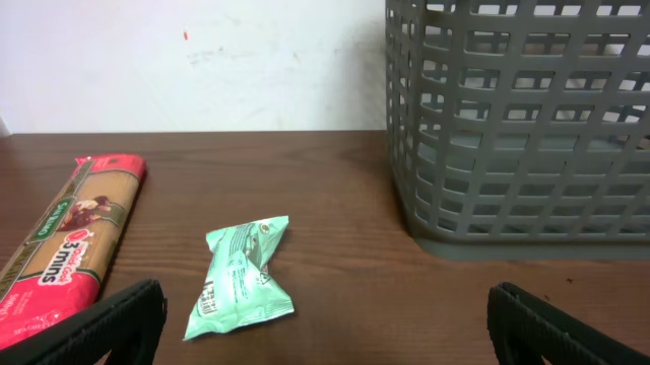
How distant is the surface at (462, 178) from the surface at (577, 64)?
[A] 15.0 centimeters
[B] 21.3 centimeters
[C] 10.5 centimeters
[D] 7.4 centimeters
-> C
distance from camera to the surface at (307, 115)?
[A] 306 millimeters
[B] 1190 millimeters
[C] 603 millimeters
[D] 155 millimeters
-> C
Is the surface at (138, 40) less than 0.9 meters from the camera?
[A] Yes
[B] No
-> A
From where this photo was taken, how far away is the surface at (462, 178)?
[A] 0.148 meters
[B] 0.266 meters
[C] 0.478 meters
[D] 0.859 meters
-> B
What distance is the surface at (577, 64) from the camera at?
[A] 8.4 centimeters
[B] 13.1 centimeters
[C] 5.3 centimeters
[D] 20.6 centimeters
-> D
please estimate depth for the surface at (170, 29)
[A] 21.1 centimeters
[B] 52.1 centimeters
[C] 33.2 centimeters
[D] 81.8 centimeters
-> B
